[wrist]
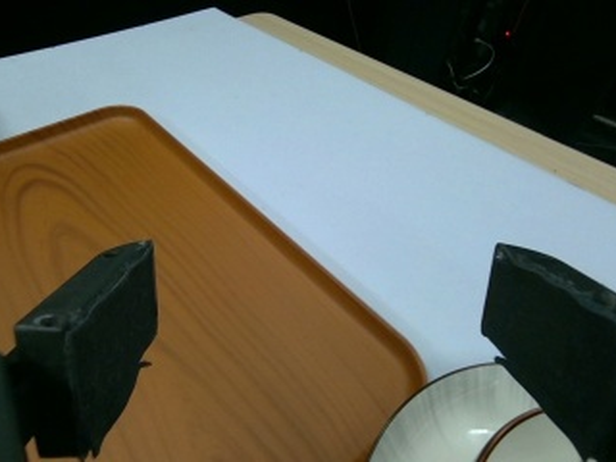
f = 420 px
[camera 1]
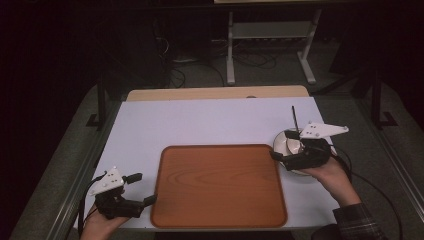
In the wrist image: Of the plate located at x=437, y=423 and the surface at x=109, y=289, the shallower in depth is the surface at x=109, y=289.
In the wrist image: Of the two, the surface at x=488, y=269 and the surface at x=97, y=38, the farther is the surface at x=97, y=38.
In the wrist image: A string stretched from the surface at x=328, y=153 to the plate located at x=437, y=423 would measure 24.8 centimeters.
